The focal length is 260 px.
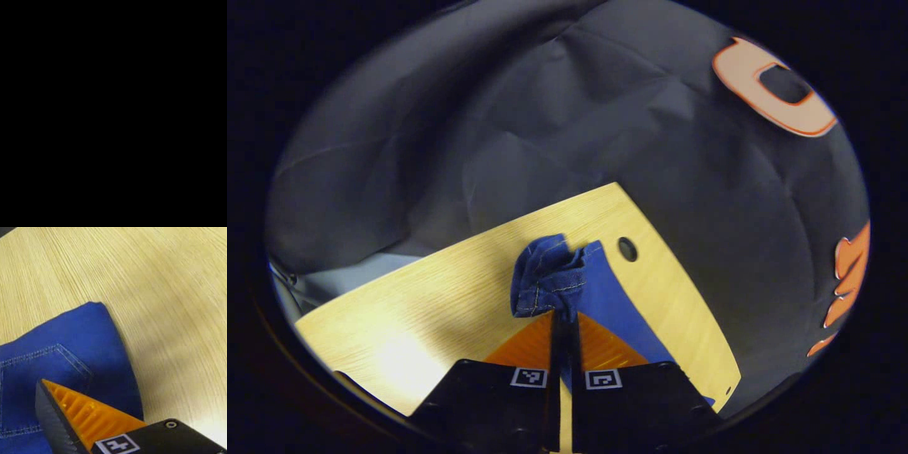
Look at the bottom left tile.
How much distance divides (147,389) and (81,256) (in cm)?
23.9

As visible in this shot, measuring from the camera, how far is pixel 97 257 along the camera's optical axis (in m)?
0.36

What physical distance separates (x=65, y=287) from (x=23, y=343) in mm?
124

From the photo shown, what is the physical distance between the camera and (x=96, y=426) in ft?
0.39

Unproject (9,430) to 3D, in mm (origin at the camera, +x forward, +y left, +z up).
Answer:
(243, 96, -115)

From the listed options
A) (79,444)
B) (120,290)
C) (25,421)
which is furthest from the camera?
(120,290)

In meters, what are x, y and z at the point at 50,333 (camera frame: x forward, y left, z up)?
(0.272, 0.071, 0.009)

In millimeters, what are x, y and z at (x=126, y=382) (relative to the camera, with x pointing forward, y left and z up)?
(250, -16, -47)

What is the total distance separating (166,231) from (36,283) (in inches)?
8.95

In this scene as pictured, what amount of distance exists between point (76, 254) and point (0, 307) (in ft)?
0.53

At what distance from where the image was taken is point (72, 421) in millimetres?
121

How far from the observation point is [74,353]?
10.22 inches

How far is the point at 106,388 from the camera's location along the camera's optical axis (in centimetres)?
24.6

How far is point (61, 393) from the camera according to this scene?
147 millimetres

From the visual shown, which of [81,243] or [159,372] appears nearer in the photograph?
[159,372]

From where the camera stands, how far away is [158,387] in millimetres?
278

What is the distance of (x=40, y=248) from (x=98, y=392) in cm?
30.1

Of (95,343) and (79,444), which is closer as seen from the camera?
(79,444)

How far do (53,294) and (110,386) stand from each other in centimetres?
18.9

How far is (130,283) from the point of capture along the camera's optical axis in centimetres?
32.8

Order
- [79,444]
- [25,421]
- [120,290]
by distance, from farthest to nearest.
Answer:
[120,290], [25,421], [79,444]

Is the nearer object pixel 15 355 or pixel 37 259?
pixel 15 355

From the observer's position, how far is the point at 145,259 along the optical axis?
0.33 metres
